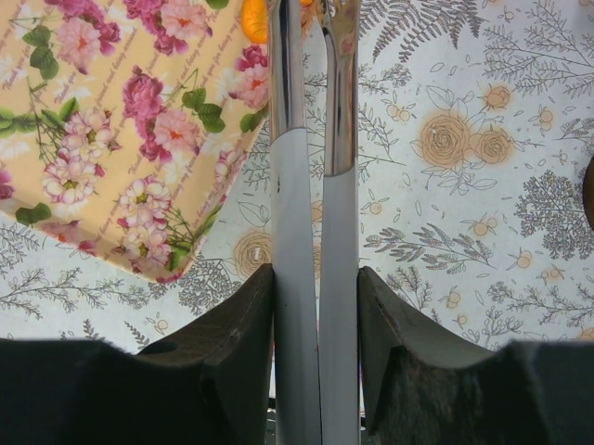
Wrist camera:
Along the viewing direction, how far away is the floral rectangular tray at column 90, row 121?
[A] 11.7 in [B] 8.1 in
A
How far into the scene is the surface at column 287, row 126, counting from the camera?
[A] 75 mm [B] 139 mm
B
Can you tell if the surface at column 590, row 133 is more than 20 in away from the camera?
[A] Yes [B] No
B
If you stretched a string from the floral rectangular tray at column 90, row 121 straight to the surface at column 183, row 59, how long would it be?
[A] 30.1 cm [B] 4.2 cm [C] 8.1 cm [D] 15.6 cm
C
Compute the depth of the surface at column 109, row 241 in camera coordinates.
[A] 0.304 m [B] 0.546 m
A
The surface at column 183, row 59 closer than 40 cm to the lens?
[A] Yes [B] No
A
